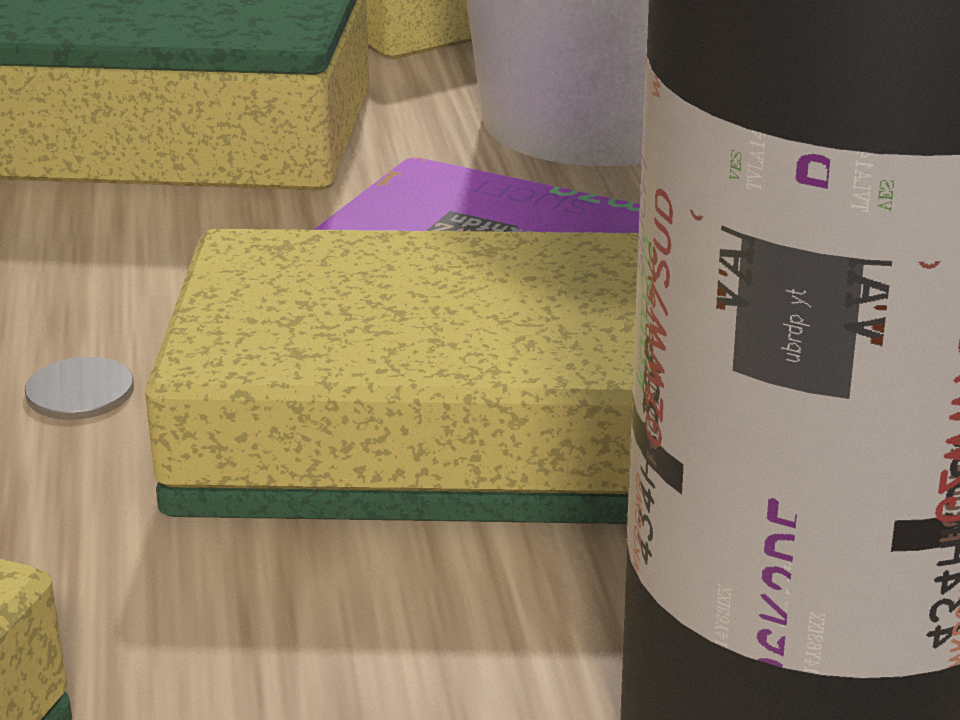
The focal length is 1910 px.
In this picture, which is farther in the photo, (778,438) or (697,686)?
(697,686)

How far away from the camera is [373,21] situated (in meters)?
0.548

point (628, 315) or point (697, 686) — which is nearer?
point (697, 686)

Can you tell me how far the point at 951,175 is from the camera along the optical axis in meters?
0.215

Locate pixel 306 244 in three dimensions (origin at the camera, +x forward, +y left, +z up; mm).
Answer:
(387, 35, 23)

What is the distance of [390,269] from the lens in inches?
14.84

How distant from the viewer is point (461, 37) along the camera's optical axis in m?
0.556

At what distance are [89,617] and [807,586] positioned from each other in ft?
0.451

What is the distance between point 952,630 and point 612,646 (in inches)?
3.22

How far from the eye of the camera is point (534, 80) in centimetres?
47.7

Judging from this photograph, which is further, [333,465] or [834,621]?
[333,465]

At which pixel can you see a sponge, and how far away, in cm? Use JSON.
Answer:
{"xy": [398, 377], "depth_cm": 34.1}

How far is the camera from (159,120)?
0.466m

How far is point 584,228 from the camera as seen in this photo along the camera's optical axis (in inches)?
17.84

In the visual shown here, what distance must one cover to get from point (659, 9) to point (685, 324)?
39 mm

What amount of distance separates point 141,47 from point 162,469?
0.148 m

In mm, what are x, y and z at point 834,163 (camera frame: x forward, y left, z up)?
(216, -40, 22)

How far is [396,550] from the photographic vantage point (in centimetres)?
34.4
